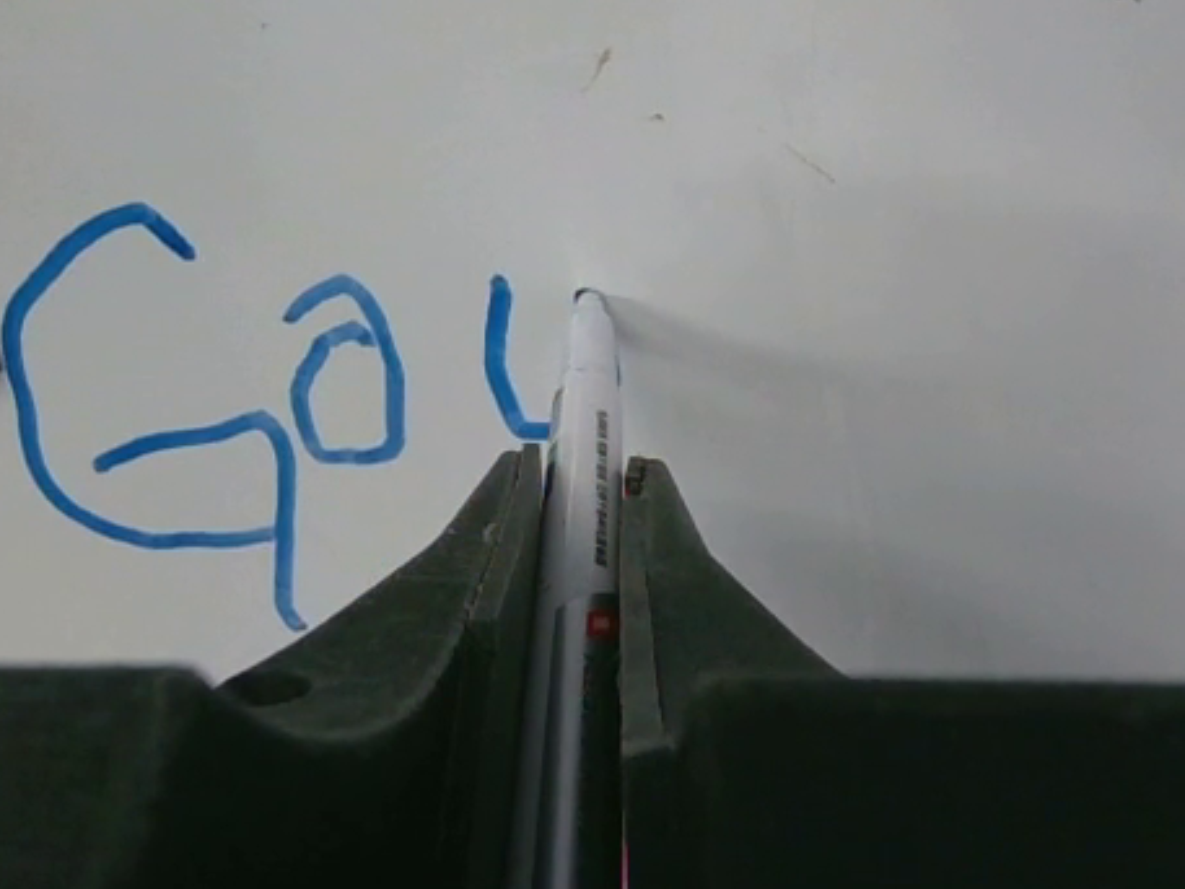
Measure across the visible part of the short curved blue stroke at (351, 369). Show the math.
Physical size ≈ 1.8 cm
Opposite edges: (293, 374), (399, 365)
Size in the image = √((399 − 293)² + (374 − 365)²) = 106 px
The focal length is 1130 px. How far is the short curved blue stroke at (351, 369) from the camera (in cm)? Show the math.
Distance from the camera = focal length × physical size / size in the image = 1130 × 1.8 / 106 = 19.2 cm
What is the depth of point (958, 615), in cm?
22.3
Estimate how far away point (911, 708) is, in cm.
3.4
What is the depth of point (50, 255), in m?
0.181
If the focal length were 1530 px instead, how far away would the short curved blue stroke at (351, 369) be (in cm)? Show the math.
Distance from the camera = focal length × physical size / size in the image = 1530 × 1.8 / 106 = 26.0 cm
